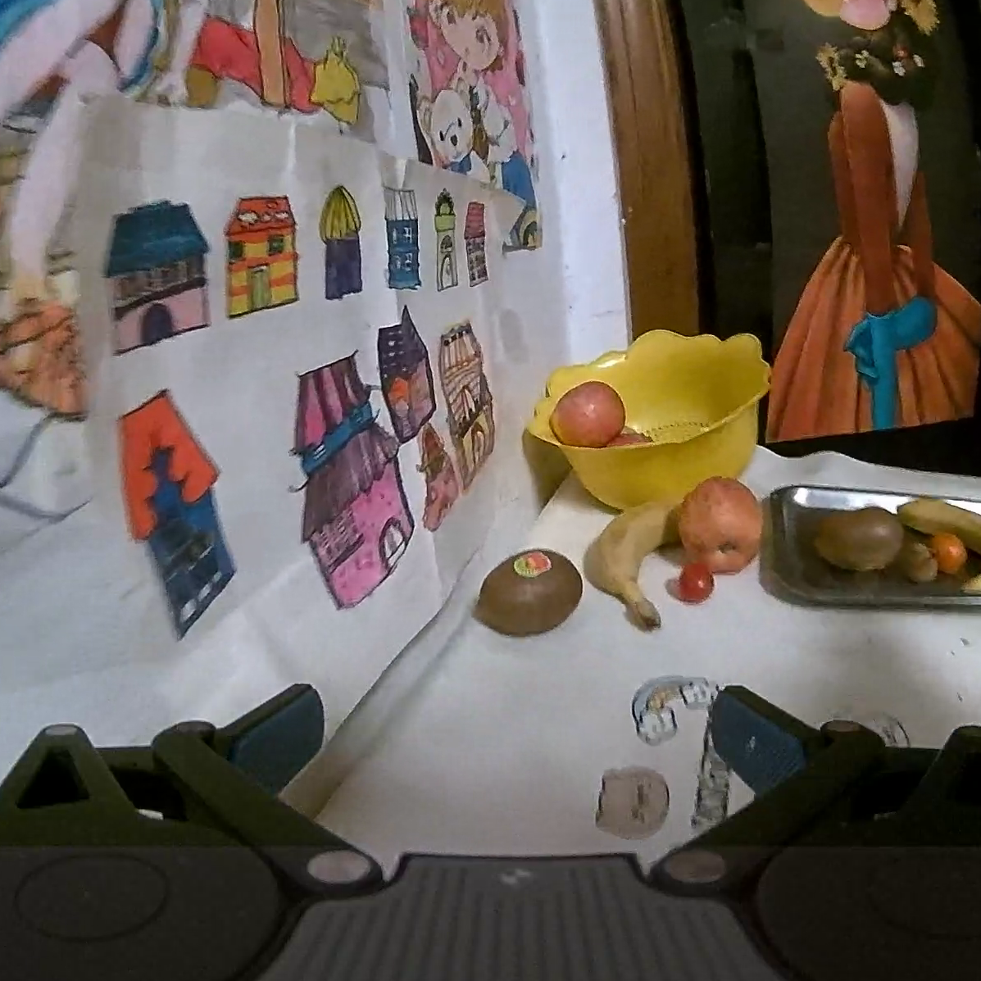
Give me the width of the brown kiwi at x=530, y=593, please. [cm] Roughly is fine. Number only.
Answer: 6
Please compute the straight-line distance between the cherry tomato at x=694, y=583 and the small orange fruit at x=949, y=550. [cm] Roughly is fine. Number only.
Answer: 21
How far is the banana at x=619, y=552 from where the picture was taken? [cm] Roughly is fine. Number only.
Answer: 42
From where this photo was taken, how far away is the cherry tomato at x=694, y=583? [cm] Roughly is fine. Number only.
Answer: 39
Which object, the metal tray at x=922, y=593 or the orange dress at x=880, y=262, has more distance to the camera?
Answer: orange dress
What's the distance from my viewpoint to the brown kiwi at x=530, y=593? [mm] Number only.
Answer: 357
